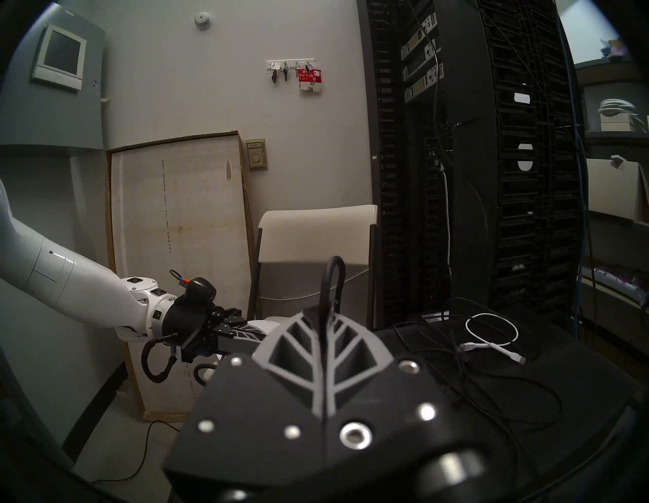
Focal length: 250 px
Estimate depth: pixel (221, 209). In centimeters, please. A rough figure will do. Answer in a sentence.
The camera is separated from pixel (221, 209) by 102 cm.
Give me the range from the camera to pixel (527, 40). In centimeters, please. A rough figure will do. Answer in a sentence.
Pixel (527, 40) sits 37 cm from the camera.
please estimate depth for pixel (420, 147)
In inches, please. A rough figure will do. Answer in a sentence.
The distance between the lens and pixel (420, 147) is 41 in.
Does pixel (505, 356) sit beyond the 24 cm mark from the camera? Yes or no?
Yes
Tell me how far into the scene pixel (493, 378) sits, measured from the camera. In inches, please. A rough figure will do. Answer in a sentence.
Pixel (493, 378) lies at roughly 12 in from the camera.
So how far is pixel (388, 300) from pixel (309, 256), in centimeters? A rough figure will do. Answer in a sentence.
Going straight from pixel (388, 300) to pixel (309, 256) covers 50 cm.
